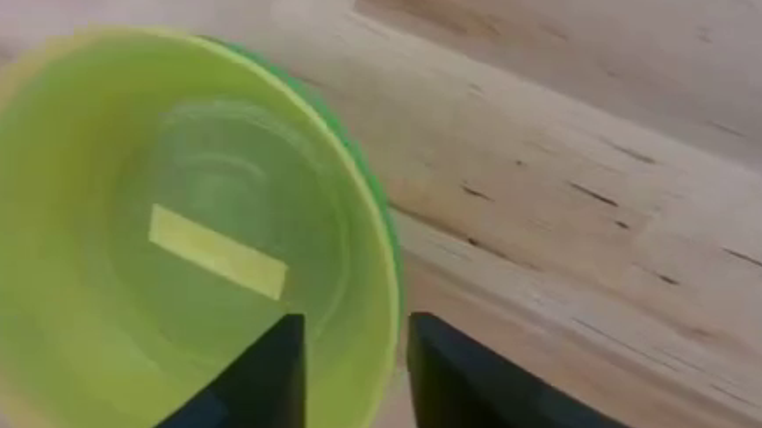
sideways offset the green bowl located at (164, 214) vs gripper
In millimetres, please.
55 millimetres left
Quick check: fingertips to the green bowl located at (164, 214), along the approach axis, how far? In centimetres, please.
7.0 centimetres
